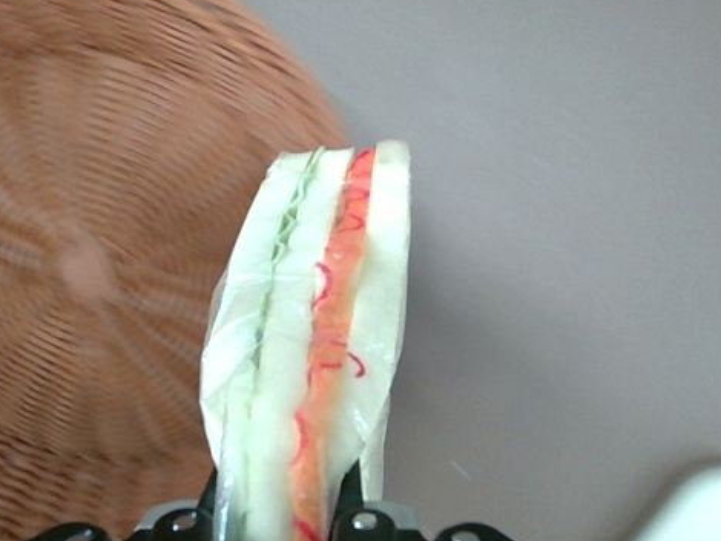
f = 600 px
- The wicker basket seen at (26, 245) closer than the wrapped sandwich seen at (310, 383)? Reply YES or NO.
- NO
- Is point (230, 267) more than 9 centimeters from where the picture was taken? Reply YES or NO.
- YES
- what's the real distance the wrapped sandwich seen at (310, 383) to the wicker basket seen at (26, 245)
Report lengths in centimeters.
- They're about 23.4 centimeters apart.
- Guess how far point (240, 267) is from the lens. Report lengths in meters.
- It's about 0.154 meters away.
